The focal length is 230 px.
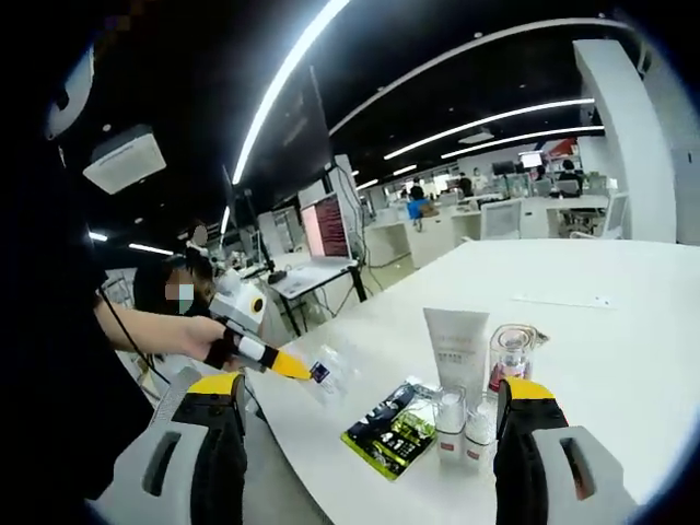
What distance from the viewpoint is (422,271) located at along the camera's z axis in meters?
0.91

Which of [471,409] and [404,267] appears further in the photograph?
[404,267]

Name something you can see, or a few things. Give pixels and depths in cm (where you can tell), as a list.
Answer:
- red band [512, 356]
- tall white squeeze tube [456, 346]: 18.5 cm
- large white round table [613, 317]

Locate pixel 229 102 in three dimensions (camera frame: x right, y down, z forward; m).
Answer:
(-1.570, -1.987, 1.783)

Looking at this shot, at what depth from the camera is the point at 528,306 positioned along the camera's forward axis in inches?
17.10

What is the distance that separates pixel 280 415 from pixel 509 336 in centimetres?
38.8

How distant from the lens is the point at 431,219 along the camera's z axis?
2743mm

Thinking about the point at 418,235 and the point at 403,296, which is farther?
the point at 418,235

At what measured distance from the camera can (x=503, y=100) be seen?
2.77 meters

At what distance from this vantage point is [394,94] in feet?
8.98

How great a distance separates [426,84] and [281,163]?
314.7 centimetres

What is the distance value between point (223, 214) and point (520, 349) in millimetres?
5882

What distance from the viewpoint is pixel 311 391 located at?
25.8 cm

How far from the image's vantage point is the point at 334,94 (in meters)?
2.53

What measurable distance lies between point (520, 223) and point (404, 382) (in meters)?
1.91

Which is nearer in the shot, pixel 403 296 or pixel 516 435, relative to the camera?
pixel 516 435

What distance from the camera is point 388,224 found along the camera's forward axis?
348.1 centimetres

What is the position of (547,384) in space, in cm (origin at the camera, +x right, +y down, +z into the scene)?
(27.0, 16.5, 22.9)
